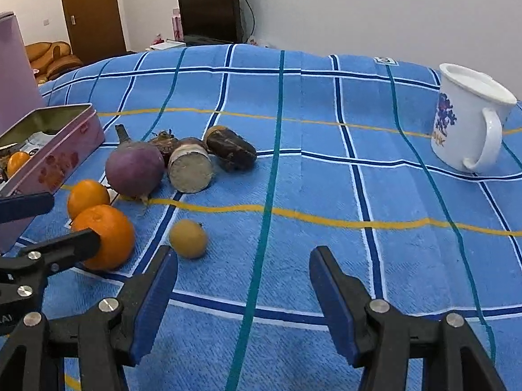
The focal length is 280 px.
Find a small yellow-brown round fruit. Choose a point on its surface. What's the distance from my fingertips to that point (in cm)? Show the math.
Where the fingertips would meet: pixel (244, 255), depth ~ 12.9 cm
Small yellow-brown round fruit: pixel (187, 238), depth ~ 16.7 cm
Forward = object depth - fingertip depth = 16.7 - 12.9 = 3.8 cm
Right of the fingertips ~ -3.5 cm
Down from the fingertips ~ 0.0 cm
Distance = sqrt(forward**2 + right**2 + down**2) = sqrt(3.8**2 + (-3.5)**2 + 0.0**2) = 5.2 cm
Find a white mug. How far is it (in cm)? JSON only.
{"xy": [473, 104], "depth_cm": 18.3}
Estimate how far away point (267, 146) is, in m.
0.270
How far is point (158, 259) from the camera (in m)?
0.103
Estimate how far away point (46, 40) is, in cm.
289.9
